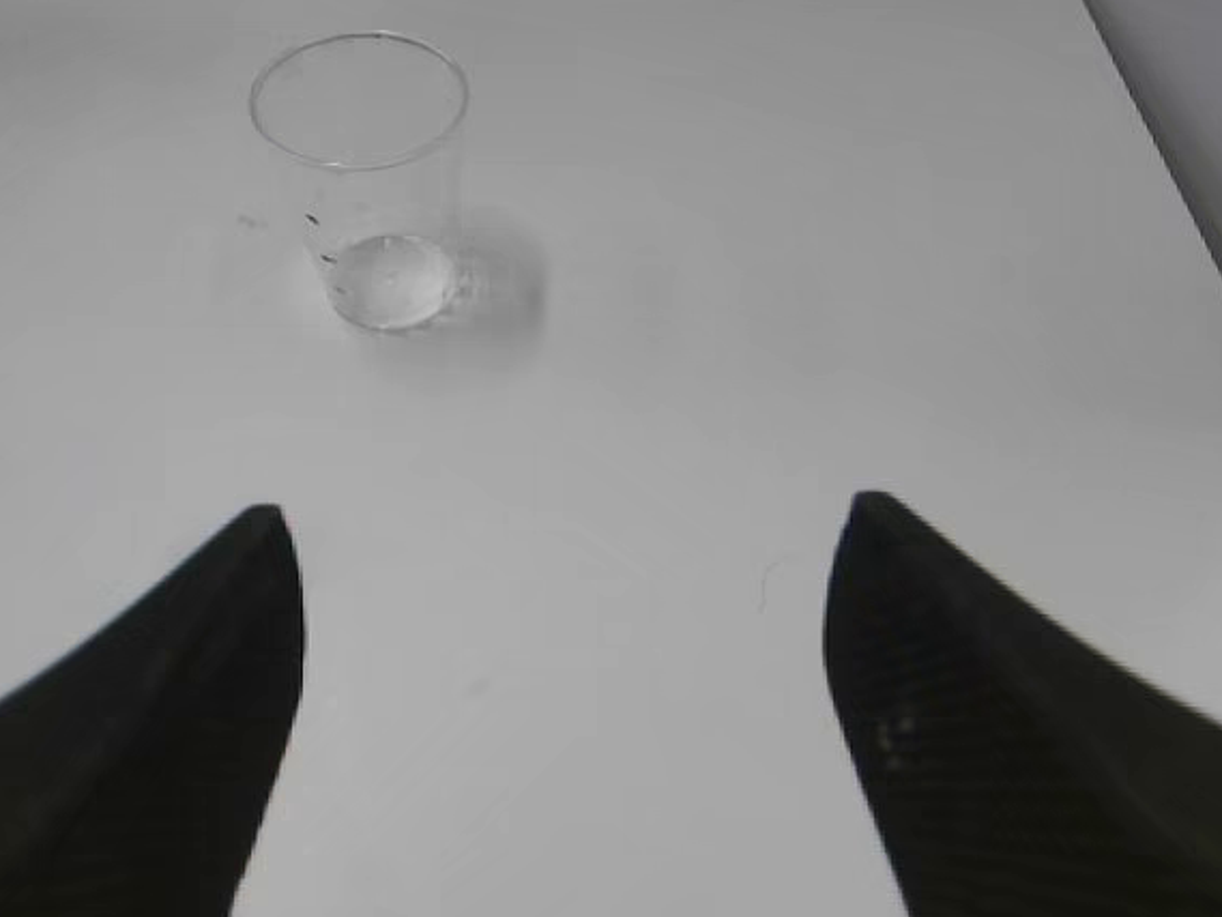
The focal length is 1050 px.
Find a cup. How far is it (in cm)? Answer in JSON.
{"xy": [374, 179], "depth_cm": 33.2}
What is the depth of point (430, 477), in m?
0.364
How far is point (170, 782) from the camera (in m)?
0.083
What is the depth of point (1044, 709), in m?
0.078
